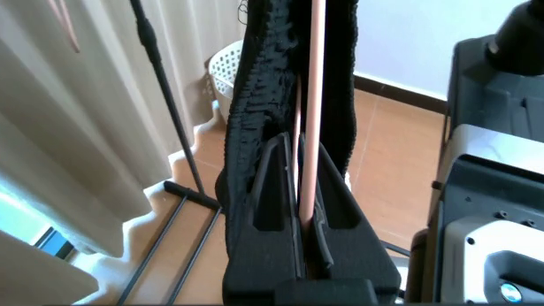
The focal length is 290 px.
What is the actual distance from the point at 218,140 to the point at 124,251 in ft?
2.159

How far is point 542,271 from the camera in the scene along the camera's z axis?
262mm

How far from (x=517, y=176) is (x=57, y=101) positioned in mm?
874

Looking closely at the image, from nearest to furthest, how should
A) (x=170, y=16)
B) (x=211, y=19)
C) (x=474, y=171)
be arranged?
(x=474, y=171) → (x=170, y=16) → (x=211, y=19)

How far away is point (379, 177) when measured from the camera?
1374 millimetres

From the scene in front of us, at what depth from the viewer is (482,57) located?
42.8 cm

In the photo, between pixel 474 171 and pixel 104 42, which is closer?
pixel 474 171

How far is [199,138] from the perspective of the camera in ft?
4.923

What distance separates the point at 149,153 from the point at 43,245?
51.4 cm

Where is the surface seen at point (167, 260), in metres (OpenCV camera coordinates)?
(-0.414, 0.427, 1.135)

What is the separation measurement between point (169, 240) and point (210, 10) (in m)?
0.973

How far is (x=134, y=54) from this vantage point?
93.6 centimetres

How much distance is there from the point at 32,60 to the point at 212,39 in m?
0.803

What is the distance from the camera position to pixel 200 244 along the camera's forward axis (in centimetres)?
116.4

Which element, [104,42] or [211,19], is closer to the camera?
[104,42]

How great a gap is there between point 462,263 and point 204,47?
124.4 cm

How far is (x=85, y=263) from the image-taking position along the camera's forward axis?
1102mm

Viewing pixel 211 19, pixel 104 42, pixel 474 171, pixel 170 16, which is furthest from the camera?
pixel 211 19

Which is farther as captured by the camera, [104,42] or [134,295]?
[134,295]

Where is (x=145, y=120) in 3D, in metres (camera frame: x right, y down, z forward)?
(-0.436, -0.111, 0.994)

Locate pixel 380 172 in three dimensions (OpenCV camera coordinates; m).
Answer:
(0.526, 0.097, 1.392)

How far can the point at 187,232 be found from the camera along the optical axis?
1206 millimetres

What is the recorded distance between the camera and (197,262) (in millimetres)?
1128
